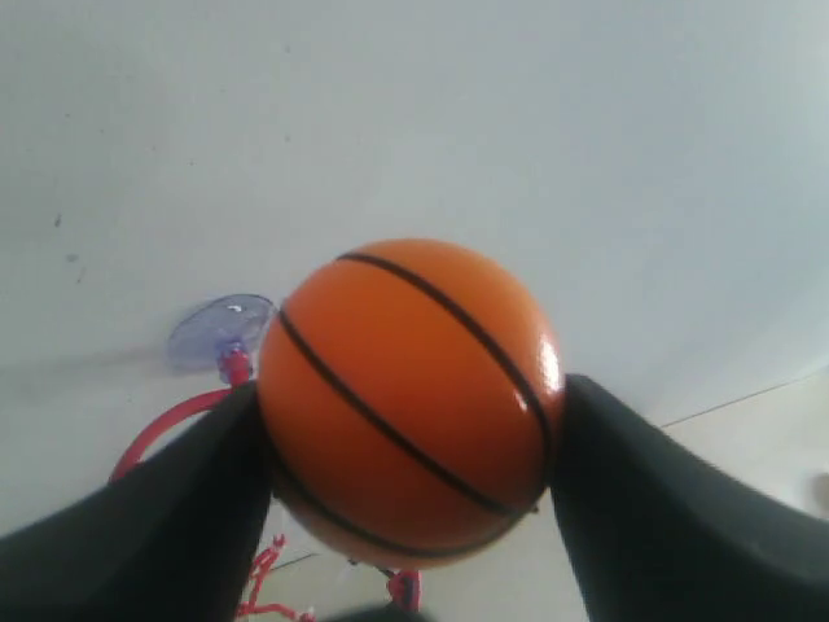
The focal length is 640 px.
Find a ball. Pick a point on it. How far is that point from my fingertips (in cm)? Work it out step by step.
Where the fingertips would meet: at (420, 452), depth ≈ 12.0 cm
Ball: at (409, 385), depth ≈ 10.0 cm
Ahead = object depth - fingertip depth = 10.0 - 12.0 = -2.0 cm
Right of the fingertips ≈ -0.2 cm
Down from the fingertips ≈ -1.6 cm
Distance = √(ahead² + right² + down²) = √((-2.0)² + (-0.2)² + (-1.6)²) = 2.6 cm
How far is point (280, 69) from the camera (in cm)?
16.8
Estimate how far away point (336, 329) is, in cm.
10.3
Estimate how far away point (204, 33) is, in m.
0.151
